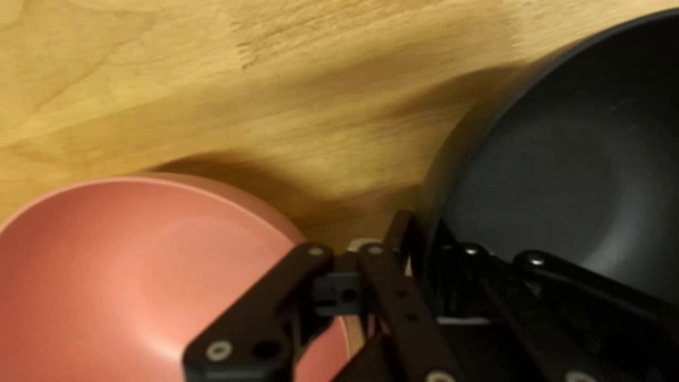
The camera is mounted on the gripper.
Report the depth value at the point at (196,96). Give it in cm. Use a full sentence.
The point at (196,96) has a depth from the camera of 20.5 cm.
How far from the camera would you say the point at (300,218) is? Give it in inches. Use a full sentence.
From the lens, the point at (300,218) is about 8.8 in away.
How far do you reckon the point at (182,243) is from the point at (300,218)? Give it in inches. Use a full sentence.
The 3D distance between the point at (182,243) and the point at (300,218) comes to 2.8 in.
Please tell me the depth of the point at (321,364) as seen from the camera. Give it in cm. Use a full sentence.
From the lens, the point at (321,364) is about 10.9 cm away.
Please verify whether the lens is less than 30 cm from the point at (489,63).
yes
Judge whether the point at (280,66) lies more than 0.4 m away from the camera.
no
